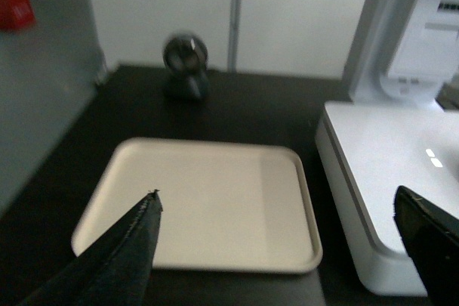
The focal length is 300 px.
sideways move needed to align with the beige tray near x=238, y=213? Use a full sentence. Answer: To line the gripper up with the beige tray near x=238, y=213, it needs to move 22 mm to the left.
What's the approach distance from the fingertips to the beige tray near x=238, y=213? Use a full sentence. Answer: The forward distance from the fingertips along the tool axis to the beige tray near x=238, y=213 is 230 mm.
